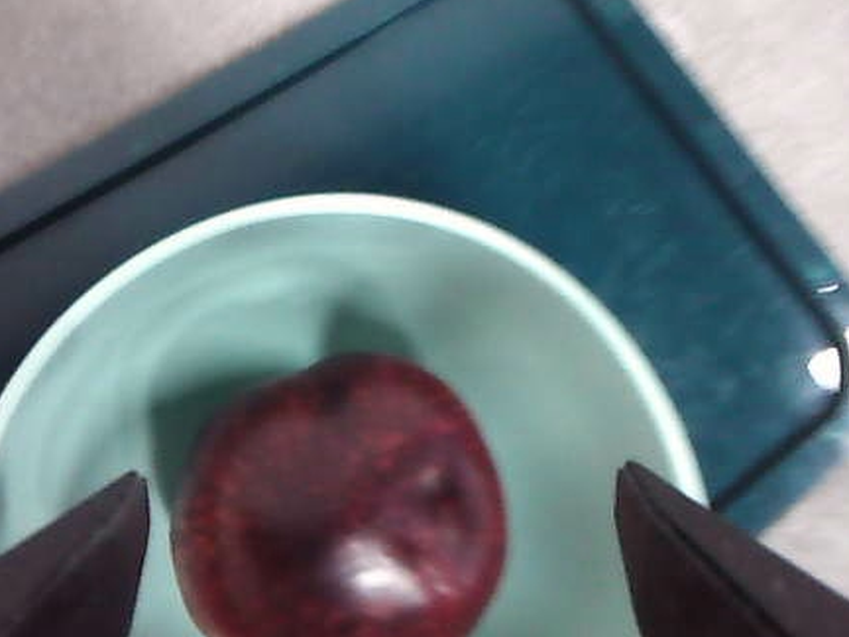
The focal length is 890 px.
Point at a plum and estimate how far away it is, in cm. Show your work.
Location: (339, 521)
Endpoints: (186, 599), (493, 462)
Size in the image = √((493 - 186)² + (599 - 462)²) = 336 px
Real size ≈ 6.0 cm
Depth = focal length × real size / size in the image = 890 × 6.0 / 336 = 15.9 cm
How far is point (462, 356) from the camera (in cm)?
19.5
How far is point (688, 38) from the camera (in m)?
0.247
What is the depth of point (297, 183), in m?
0.218
